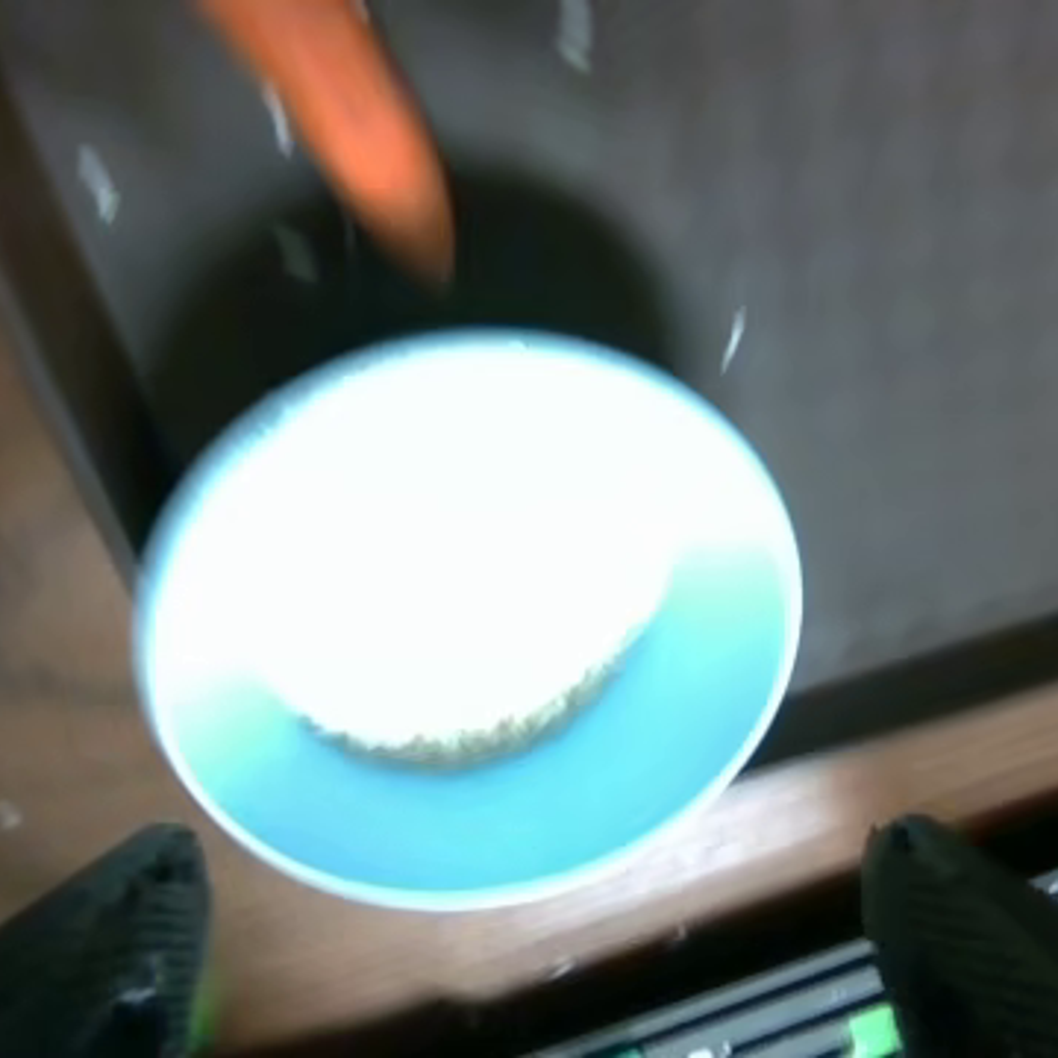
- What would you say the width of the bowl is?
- roughly 11.9 centimetres
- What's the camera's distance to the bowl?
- roughly 21.1 centimetres
